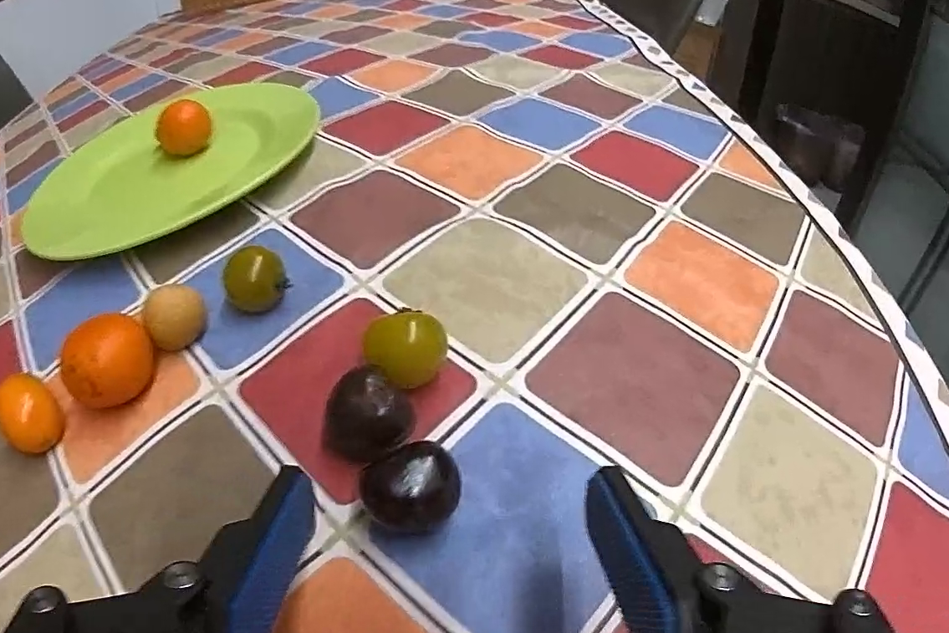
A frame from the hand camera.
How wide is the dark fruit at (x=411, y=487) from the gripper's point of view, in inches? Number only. 1.1
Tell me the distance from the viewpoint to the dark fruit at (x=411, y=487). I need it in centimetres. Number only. 13.6
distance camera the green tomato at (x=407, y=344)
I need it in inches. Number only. 6.6
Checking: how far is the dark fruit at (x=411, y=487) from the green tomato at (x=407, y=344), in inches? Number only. 2.0
